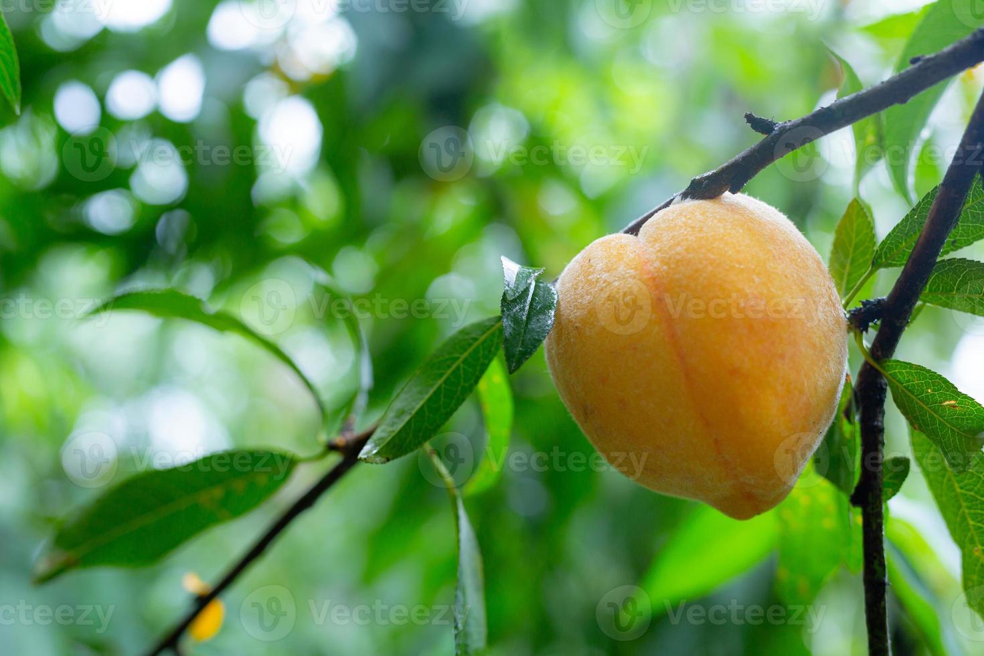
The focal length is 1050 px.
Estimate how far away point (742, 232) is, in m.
0.217
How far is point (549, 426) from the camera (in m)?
0.456
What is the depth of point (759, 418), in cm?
20.9
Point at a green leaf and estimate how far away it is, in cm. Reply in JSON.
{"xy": [163, 509], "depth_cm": 31.4}
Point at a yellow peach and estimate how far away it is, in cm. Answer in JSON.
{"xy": [703, 350], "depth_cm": 20.9}
